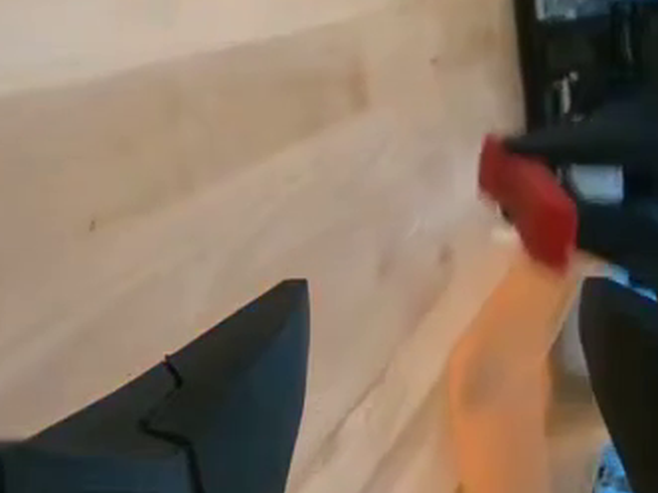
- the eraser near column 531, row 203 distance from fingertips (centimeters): 6.6
